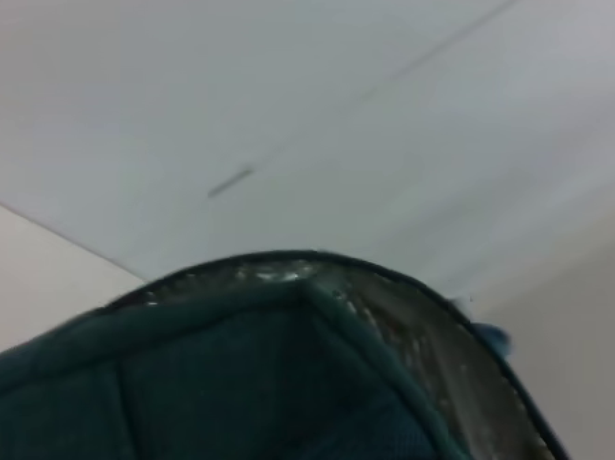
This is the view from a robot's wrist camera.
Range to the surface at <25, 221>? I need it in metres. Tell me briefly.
Seen from the camera, the surface at <25, 221> lies at a depth of 0.588 m.
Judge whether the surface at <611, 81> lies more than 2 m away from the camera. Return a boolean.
false
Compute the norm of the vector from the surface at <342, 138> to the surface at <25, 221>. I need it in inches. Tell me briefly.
Taking depth into account, the surface at <342, 138> and the surface at <25, 221> are 10.9 in apart.
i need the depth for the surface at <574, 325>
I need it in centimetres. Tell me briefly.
From the viewpoint of this photo, the surface at <574, 325> is 160.5 cm away.
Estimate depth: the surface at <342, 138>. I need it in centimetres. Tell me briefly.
The distance from the camera to the surface at <342, 138> is 72.2 cm.
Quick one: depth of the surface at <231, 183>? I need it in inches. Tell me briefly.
From where the picture was taken, the surface at <231, 183> is about 27.2 in away.
